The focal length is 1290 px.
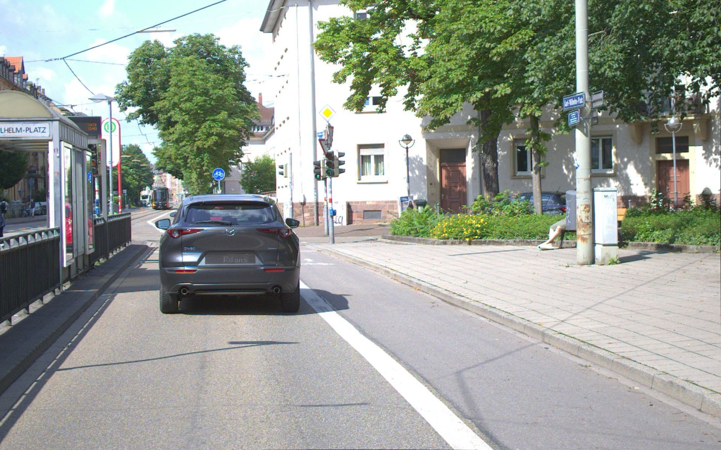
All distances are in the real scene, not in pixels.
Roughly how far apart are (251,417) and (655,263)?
1473 centimetres

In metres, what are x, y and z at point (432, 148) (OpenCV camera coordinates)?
(3.14, -3.01, 54.26)

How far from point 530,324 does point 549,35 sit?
18917mm

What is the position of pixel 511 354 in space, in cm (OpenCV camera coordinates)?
(148, 128, 1241)

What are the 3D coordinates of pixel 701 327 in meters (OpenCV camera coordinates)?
(3.47, 1.08, 13.00)

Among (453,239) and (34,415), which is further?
(453,239)

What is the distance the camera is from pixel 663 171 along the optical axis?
163 ft

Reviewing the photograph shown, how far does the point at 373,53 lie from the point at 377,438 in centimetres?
4051

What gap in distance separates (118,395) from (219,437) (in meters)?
2.05

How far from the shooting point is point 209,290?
1551 centimetres

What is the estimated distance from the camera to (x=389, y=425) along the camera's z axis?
8641 mm

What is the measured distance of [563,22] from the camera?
30668mm

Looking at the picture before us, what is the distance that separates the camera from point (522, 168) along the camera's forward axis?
173ft

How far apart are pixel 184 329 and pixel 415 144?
4025 cm

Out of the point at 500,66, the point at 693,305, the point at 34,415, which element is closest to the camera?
the point at 34,415

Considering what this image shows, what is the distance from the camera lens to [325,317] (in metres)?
16.1

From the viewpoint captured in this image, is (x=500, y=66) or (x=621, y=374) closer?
(x=621, y=374)

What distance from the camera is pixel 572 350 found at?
494 inches

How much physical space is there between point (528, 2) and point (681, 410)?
22.4 m

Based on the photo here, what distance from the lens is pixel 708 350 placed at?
37.6ft

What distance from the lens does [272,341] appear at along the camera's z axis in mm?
13416

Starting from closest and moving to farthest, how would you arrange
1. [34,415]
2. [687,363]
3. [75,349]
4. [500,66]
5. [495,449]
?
[495,449] < [34,415] < [687,363] < [75,349] < [500,66]

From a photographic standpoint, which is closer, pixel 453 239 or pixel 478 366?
pixel 478 366
